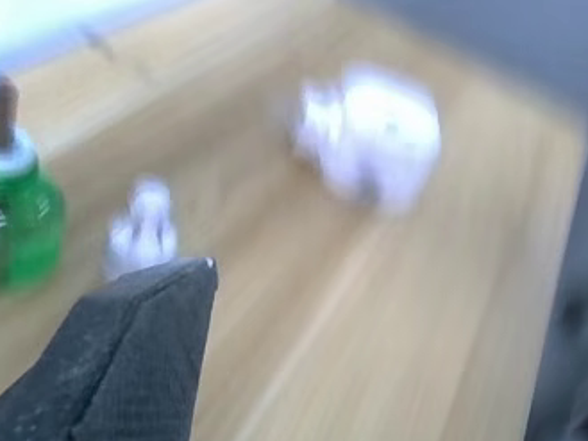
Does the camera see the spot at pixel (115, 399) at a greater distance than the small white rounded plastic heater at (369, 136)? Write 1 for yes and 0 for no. 0
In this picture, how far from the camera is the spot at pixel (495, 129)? 50.7 centimetres
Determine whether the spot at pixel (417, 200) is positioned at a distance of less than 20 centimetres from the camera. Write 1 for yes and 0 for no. 0
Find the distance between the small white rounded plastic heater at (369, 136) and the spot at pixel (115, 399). 30.7 centimetres
